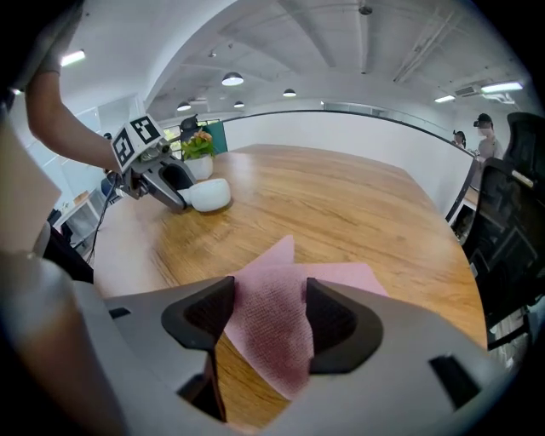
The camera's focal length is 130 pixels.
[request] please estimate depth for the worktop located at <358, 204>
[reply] 23.6 cm
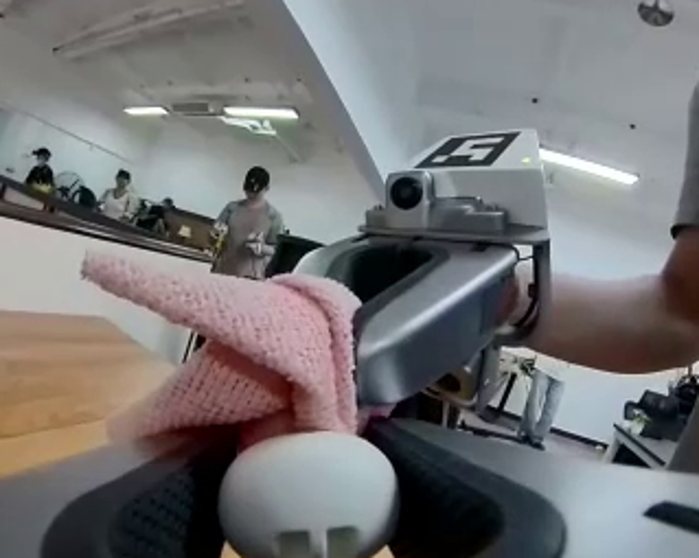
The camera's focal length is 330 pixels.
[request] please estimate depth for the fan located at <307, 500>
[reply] 7.8 cm
